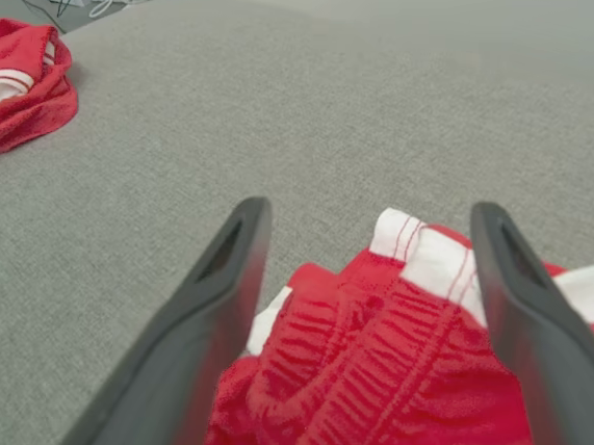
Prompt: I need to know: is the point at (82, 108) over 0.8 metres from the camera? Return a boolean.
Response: False

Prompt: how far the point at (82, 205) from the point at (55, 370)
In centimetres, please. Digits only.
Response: 10.3

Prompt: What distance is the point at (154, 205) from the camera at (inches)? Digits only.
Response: 11.1

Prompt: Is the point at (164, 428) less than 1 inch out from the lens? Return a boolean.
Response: False

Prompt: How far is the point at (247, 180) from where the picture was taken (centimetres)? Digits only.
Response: 28.0

